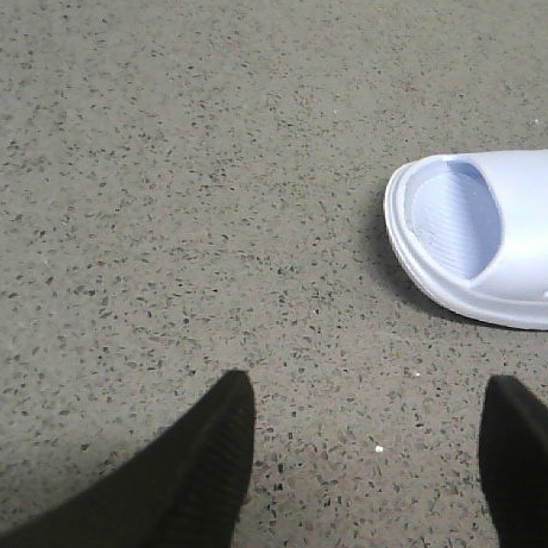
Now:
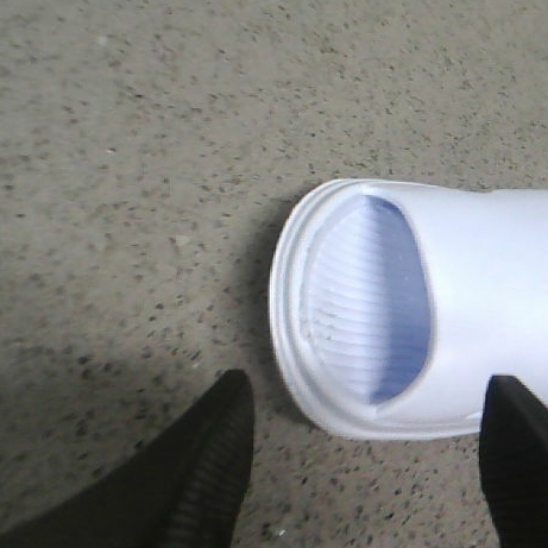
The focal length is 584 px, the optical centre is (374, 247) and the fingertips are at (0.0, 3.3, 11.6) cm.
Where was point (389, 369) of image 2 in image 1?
[478, 260]
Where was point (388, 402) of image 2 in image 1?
[477, 275]
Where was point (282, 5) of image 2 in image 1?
[374, 66]
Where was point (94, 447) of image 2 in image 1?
[290, 309]
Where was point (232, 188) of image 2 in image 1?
[354, 173]
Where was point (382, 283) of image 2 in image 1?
[467, 216]
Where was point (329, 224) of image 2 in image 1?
[421, 175]
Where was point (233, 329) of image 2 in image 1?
[366, 254]
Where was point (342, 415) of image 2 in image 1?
[447, 285]
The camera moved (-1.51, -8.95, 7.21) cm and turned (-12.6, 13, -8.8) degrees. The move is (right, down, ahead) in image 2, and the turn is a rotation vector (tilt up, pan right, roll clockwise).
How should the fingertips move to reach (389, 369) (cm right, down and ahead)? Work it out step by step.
Match in image 1: (478, 260)
Lens distortion: small
With the camera's turn undone = (478, 260) rotated by (12.6, -13, 8.8) degrees = (352, 136)
Parallax in y = 136 - 369 = -233 px
Pixels from centre = 136 - 247 = -111 px
Depth = (focal length * move down - pixels from centre * move ahead) / parallax = (584 * (-8.95) - (-111) * 7.21) / (-233) = (-5226.8 - (-800.31)) / (-233) = -4426.49 / (-233) = 19.0 cm
Right of the camera = (x - centre x) * depth / focal length = (389 - 374) * 19.0 / 584 = 0.5 cm
Down from the camera = (y - centre y) * depth / focal length = (369 - 247) * 19.0 / 584 = 4.0 cm
Offset = (right, down, depth) - fingertips = (0.5, 4.0, 19.0) - (0.0, 3.3, 11.6) = (0.5, 0.7, 7.4) cm
Between the fingers? no
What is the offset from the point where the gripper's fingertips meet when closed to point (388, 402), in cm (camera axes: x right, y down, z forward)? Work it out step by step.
Match in image 1: (477, 275)
Lens distortion: small
With the camera's turn undone = (477, 275) rotated by (12.6, -13, 8.8) degrees = (348, 151)
Parallax in y = 151 - 402 = -251 px
Pixels from centre = 151 - 247 = -96 px
Depth = (focal length * move down - pixels from centre * move ahead) / parallax = (584 * (-8.95) - (-96) * 7.21) / (-251) = (-5226.8 - (-692.16)) / (-251) = -4534.64 / (-251) = 18.1 cm
Right of the camera = (x - centre x) * depth / focal length = (388 - 374) * 18.1 / 584 = 0.4 cm
Down from the camera = (y - centre y) * depth / focal length = (402 - 247) * 18.1 / 584 = 4.8 cm
Offset = (right, down, depth) - fingertips = (0.4, 4.8, 18.1) - (0.0, 3.3, 11.6) = (0.4, 1.5, 6.5) cm
Between the fingers? no
